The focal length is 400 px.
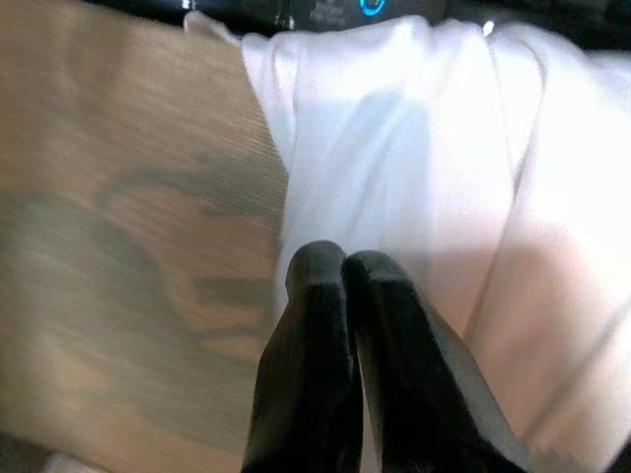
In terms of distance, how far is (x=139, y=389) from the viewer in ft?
0.67

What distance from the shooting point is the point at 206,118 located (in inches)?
5.46

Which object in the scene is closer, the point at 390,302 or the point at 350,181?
the point at 390,302

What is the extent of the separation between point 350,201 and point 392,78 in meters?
0.04

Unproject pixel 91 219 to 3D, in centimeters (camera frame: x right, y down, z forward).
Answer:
(-9.3, -0.4, 16.5)

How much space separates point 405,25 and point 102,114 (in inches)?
4.28

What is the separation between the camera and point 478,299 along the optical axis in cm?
11.2

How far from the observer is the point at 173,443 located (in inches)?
8.60

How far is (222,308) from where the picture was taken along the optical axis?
0.570 feet

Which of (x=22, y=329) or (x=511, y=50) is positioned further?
(x=22, y=329)

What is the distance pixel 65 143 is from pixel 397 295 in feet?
0.46

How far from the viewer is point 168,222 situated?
16.1cm

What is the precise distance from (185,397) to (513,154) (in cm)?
17.9

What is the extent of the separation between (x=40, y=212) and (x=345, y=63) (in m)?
0.13

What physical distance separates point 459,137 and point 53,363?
230 millimetres

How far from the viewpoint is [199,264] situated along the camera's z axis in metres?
0.17

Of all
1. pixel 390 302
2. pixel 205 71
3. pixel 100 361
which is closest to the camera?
pixel 390 302

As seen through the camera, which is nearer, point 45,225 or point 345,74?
point 345,74

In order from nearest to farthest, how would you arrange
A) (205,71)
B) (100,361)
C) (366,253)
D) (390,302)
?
(390,302), (366,253), (205,71), (100,361)

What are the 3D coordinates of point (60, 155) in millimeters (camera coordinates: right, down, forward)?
(-98, -29, 153)

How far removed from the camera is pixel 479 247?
0.11m

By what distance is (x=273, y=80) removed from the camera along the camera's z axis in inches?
5.08

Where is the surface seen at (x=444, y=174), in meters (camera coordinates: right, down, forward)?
(0.036, -0.016, 0.112)
